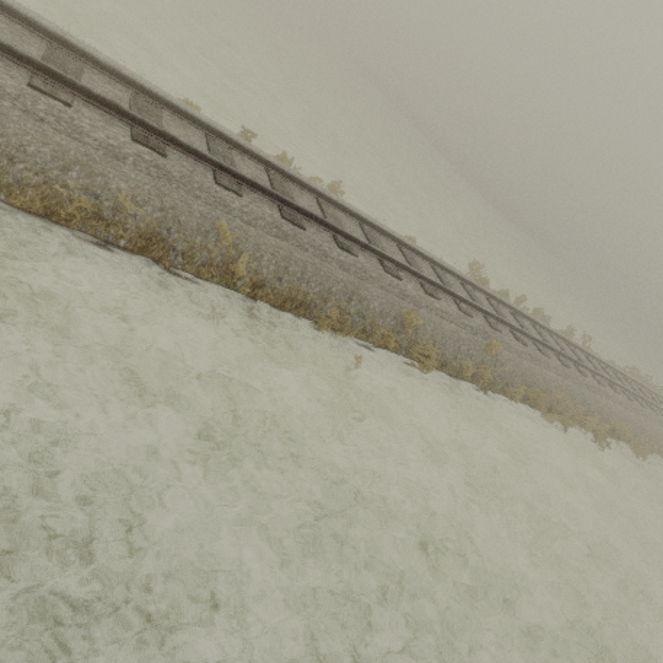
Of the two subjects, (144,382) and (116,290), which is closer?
(144,382)

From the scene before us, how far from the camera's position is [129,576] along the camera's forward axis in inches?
164

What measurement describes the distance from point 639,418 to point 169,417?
753 inches

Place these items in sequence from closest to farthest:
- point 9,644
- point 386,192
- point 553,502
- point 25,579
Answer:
1. point 9,644
2. point 25,579
3. point 553,502
4. point 386,192

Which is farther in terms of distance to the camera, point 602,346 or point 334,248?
point 602,346

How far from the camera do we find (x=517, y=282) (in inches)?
1092

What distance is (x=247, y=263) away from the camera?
7.73 meters

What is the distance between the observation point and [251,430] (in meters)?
6.46

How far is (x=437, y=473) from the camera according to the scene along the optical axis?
850cm

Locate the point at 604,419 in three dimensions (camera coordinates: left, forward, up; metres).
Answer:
(-9.26, 15.66, -3.04)

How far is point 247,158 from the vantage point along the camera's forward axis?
10.2 m

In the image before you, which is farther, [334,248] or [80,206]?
[334,248]

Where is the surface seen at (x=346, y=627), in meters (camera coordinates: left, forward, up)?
(-0.17, 5.14, -3.43)

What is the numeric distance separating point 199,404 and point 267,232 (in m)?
3.67

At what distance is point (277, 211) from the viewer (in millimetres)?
9208

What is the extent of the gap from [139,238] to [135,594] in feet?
15.2

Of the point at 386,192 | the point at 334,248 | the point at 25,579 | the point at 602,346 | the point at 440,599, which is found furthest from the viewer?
the point at 602,346

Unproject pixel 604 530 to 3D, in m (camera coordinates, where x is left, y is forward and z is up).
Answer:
(-6.65, 11.06, -4.87)

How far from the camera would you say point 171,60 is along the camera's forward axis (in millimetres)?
16578

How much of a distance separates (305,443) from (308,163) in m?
13.8

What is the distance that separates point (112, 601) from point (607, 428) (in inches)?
610

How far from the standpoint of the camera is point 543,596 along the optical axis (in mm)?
7732
